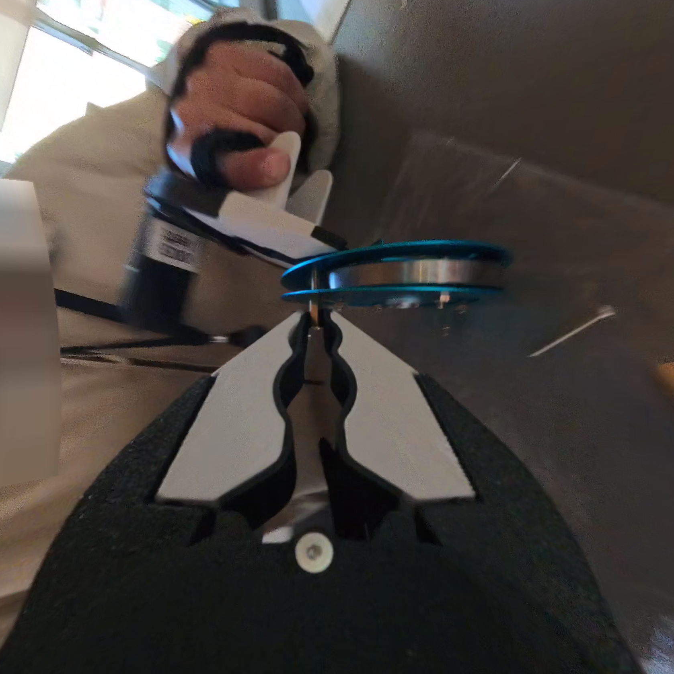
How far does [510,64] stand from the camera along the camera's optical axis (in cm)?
20.5

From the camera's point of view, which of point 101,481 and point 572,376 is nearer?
point 101,481

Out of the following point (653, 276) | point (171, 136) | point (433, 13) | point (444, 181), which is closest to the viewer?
point (653, 276)

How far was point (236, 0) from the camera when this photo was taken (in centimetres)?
282.5

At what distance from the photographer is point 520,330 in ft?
0.603

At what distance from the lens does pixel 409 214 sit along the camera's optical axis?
0.851 feet

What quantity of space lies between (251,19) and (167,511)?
1.207 feet

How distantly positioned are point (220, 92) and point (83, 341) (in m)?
0.254

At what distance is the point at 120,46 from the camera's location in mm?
2316

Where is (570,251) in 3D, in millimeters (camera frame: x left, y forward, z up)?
(-115, 169, 42)

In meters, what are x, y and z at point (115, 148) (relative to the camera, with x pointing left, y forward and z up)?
(0.250, 0.356, 0.211)

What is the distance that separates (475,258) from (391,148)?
0.193 meters

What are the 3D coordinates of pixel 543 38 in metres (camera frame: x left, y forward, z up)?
(-0.113, 0.191, 0.164)

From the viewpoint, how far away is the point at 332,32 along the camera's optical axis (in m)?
0.387

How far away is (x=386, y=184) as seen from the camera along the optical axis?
285 millimetres

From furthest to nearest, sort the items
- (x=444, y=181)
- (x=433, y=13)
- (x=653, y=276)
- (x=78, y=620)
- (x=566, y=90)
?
(x=433, y=13), (x=444, y=181), (x=566, y=90), (x=653, y=276), (x=78, y=620)

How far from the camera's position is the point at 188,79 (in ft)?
0.618

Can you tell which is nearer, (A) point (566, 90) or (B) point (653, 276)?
(B) point (653, 276)

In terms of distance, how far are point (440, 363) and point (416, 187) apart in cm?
13.7

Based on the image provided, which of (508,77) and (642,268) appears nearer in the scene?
(642,268)

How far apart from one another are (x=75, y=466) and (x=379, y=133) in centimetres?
39.3

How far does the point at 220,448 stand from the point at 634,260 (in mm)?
183

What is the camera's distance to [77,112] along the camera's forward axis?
2134mm
